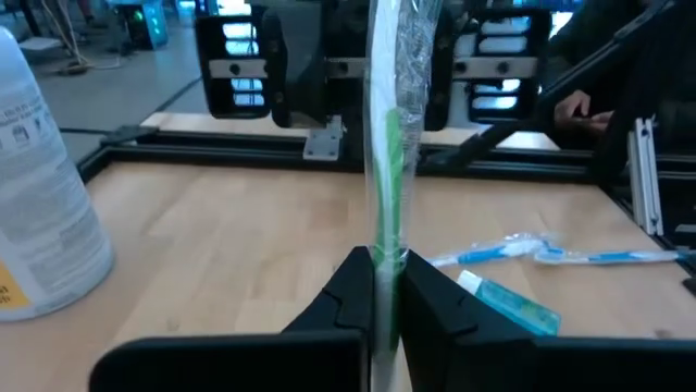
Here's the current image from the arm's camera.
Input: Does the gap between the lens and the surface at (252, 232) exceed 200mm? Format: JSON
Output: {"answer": true}
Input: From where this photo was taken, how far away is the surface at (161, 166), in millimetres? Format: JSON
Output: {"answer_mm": 505}
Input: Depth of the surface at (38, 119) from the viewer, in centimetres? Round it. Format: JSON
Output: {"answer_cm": 25}
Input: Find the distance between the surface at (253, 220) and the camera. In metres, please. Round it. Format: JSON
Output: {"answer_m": 0.42}
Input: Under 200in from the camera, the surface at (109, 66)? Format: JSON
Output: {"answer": true}
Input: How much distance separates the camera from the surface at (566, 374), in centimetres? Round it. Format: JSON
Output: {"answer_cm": 4}
